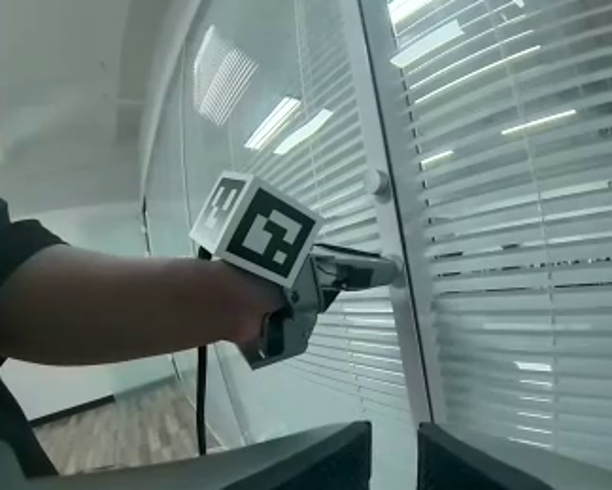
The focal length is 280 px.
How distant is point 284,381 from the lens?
0.593 metres

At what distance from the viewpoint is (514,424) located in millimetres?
200

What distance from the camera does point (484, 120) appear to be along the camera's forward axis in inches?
9.21

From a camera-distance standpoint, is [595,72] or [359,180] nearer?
[595,72]

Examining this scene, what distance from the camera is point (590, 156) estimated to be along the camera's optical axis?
0.521 feet

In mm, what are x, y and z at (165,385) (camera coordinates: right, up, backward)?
(-1425, -1262, -2592)

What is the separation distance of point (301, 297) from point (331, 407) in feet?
1.068

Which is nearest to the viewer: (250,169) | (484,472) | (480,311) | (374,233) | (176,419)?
(484,472)

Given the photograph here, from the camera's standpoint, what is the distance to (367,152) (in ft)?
1.121

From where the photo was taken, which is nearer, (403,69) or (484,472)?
(484,472)

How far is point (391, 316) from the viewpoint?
32.6 cm

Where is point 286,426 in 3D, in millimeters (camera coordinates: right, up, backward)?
(-71, -433, -628)

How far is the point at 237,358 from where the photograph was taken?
830 millimetres

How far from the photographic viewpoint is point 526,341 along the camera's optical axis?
200mm

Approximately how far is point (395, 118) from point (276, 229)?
21.0 cm

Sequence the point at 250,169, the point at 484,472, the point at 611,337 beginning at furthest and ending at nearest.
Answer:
1. the point at 250,169
2. the point at 611,337
3. the point at 484,472

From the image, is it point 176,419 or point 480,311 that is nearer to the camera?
point 480,311

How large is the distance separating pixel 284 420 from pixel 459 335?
0.544m

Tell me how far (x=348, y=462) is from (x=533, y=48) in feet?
1.129

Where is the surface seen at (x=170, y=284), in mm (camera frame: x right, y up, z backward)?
(-104, -27, -223)

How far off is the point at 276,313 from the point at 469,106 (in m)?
0.272

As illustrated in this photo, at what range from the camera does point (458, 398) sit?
0.260 metres

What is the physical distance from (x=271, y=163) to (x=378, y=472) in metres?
0.576
